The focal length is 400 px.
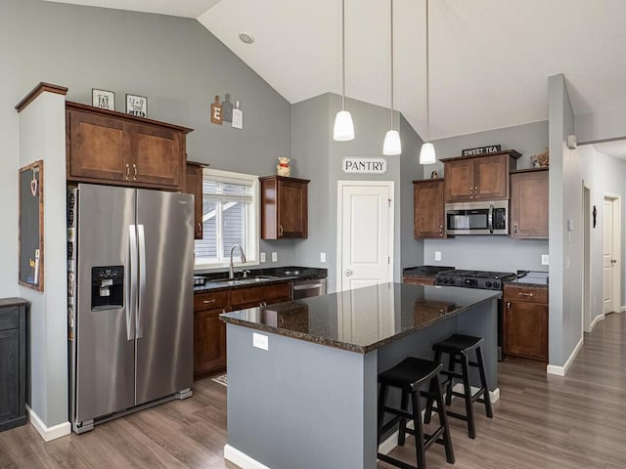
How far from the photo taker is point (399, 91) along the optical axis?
16.3ft

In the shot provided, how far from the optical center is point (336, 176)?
17.2 ft

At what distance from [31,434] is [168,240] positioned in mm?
1693

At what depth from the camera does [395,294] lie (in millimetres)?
3252

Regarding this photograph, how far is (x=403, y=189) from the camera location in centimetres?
538

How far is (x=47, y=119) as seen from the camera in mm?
2818

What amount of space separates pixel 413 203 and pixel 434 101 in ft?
4.57

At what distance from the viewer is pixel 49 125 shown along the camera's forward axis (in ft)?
9.24

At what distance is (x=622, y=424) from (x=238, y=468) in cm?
286

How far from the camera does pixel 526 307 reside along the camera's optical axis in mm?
4383

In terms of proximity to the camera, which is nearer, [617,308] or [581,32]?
[581,32]

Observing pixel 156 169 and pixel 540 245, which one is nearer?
pixel 156 169

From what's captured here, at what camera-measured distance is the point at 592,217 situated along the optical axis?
5.97m

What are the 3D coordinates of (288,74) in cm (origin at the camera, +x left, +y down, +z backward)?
(32, -204, -511)

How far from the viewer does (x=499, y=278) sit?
15.0 ft

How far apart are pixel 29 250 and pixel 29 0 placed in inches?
83.9

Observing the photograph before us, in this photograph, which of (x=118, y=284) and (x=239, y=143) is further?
(x=239, y=143)

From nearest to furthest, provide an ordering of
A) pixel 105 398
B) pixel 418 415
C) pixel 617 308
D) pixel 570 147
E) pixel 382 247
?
pixel 418 415, pixel 105 398, pixel 570 147, pixel 382 247, pixel 617 308

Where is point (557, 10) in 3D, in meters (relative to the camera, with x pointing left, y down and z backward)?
(-2.03, -1.86, -3.32)

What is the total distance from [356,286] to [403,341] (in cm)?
246

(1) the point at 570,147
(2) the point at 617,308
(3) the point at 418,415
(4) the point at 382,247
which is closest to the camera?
(3) the point at 418,415

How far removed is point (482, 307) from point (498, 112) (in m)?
2.70

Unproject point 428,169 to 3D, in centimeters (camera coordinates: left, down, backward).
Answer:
(-170, -95, -586)
